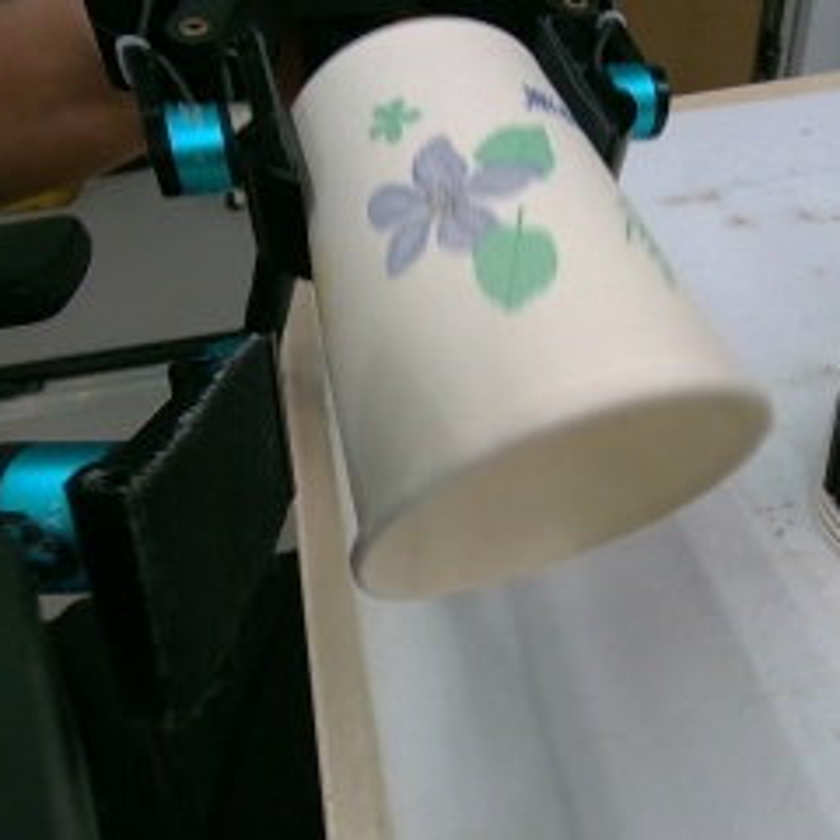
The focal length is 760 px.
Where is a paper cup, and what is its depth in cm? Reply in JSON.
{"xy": [547, 407], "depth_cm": 8.6}
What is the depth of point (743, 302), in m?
0.367
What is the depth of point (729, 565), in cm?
24.8
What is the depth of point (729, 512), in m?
0.265
